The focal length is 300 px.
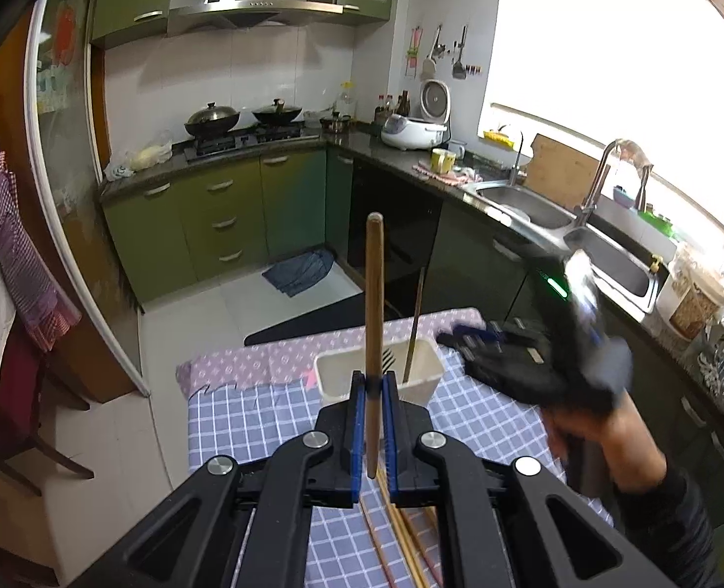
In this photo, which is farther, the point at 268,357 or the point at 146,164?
the point at 146,164

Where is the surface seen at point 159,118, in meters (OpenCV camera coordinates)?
(-1.261, -1.101, 1.340)

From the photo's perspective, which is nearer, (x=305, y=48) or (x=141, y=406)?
(x=141, y=406)

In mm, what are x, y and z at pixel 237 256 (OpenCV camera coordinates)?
(-754, -229, 1732)

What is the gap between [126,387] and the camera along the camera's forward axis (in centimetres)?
108.8

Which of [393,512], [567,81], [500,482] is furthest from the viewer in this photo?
[567,81]

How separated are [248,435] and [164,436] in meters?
0.998

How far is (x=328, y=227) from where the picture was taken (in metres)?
1.945

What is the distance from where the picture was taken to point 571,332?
0.155 m

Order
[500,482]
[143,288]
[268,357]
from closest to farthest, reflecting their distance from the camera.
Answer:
[500,482], [268,357], [143,288]

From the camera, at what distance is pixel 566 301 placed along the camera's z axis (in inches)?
6.14

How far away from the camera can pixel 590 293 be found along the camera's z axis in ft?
0.569

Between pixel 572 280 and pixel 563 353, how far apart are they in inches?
1.86

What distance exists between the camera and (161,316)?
5.059 feet

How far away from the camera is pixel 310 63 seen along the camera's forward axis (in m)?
1.671

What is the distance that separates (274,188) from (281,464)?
172.4cm

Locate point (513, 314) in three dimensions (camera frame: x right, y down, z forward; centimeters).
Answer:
(51.9, 6.6, 94.8)

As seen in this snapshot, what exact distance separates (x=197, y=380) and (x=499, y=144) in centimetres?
158.2

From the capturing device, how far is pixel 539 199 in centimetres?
110.6

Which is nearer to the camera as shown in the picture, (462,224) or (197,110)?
(462,224)

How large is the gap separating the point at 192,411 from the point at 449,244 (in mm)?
1004

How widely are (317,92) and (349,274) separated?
1.374m

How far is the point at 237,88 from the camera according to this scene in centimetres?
152.5
